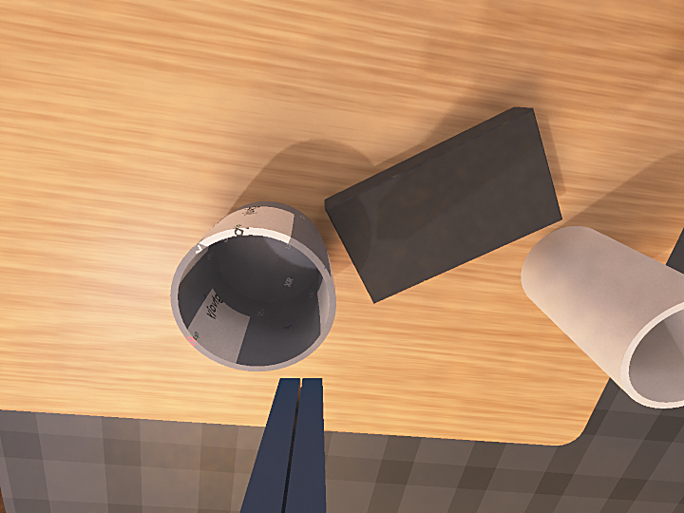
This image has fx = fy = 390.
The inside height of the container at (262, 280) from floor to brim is 4.7 centimeters.
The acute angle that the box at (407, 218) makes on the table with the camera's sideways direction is 26 deg.
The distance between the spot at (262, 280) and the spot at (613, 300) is 15.0 centimeters.
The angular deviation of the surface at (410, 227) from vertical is 90 deg.
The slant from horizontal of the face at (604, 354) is 90 deg.
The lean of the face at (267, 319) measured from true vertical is 5 deg.
